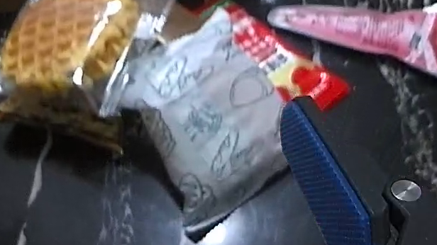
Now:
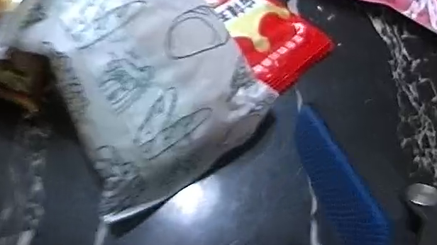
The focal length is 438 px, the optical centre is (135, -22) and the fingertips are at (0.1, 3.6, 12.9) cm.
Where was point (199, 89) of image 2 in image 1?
[254, 128]
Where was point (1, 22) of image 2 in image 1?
[108, 87]
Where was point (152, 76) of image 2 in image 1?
[221, 121]
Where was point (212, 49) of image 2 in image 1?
[262, 99]
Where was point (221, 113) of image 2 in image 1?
[270, 145]
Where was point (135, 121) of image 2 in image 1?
[211, 154]
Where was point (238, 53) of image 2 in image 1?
[280, 100]
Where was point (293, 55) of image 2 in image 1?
[319, 98]
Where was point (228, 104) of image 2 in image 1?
[275, 138]
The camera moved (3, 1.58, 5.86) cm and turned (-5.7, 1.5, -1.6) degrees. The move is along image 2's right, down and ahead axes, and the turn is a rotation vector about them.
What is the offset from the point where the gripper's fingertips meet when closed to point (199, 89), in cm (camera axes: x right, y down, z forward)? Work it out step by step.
Match in image 1: (254, 128)
Lens distortion: too large to triangulate
Estimated depth ≈ 16.2 cm
Right of the camera ≈ 2.4 cm
Down from the camera ≈ 4.3 cm
From the fingertips = (right, down, depth) − fingertips = (2.4, 4.3, 16.2) − (0.1, 3.6, 12.9) = (2.3, 0.7, 3.3) cm
Is that point where the fingertips would close? no
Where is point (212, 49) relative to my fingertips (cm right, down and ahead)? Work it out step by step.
Match in image 1: (262, 99)
Lens distortion: too large to triangulate
Estimated depth ≈ 16.8 cm
Right of the camera = (x − centre x) × depth / focal length = (212 − 135) × 16.8 / 438 = 3.0 cm
Down from the camera = (y − centre y) × depth / focal length = (49 − (-22)) × 16.8 / 438 = 2.7 cm
From the fingertips = (right, down, depth) − fingertips = (3.0, 2.7, 16.8) − (0.1, 3.6, 12.9) = (2.9, -0.9, 3.9) cm
Is that point where the fingertips would close? no
